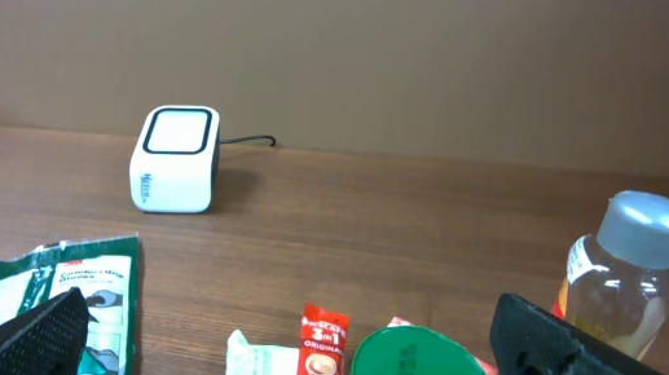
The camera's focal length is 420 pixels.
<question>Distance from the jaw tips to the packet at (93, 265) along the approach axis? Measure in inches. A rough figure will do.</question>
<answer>Around 8 in forward.</answer>
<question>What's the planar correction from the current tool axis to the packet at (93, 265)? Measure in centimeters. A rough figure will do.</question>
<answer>Go 17 cm to the left and 16 cm down.</answer>
